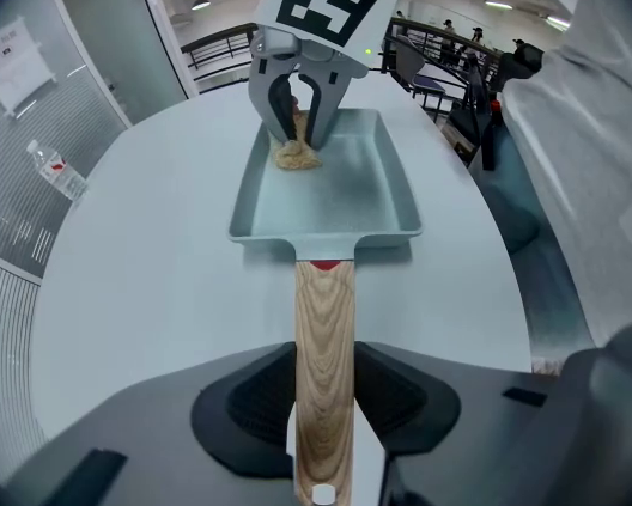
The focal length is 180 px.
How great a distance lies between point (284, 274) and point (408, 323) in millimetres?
118

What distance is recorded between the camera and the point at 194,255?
0.175 m

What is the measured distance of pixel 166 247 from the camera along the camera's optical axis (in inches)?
7.12

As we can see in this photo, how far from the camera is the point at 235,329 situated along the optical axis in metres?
0.143

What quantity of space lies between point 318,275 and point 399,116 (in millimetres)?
332

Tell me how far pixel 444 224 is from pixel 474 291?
79 mm

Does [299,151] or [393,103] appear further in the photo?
[393,103]

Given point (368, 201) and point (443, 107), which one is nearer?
point (368, 201)

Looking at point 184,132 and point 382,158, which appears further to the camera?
point 184,132

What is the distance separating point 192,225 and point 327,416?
0.225m

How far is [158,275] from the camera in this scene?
0.167 m

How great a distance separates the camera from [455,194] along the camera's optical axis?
18.9 centimetres

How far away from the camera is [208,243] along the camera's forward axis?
17.9 centimetres

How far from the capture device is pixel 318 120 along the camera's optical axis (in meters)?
0.171

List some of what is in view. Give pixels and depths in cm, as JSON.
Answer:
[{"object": "pan", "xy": [339, 187], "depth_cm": 19.5}, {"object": "scrubber", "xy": [296, 153], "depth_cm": 19.4}]

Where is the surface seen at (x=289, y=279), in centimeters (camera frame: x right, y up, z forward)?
(-2.4, -2.4, 16.0)

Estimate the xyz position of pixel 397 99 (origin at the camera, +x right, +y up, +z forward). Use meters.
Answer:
(0.167, 0.321, 0.286)

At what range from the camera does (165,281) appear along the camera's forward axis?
0.164 meters
